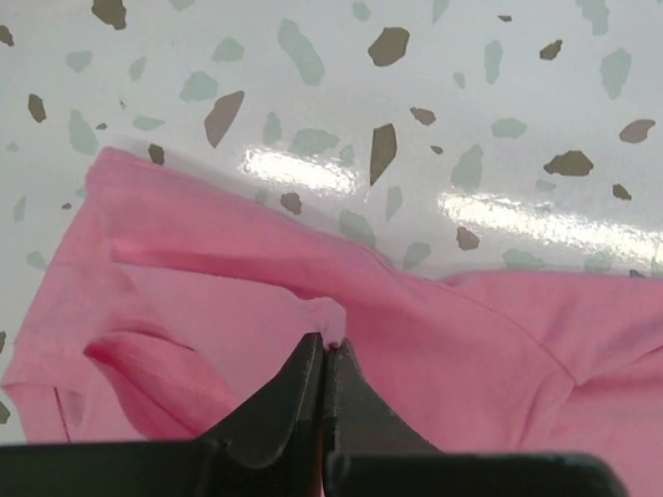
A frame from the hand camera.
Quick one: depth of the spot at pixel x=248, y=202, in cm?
21
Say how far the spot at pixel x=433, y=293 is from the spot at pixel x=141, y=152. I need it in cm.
15
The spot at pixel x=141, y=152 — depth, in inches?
9
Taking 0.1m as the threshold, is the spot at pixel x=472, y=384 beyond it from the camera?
yes
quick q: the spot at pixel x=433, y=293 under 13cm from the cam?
no
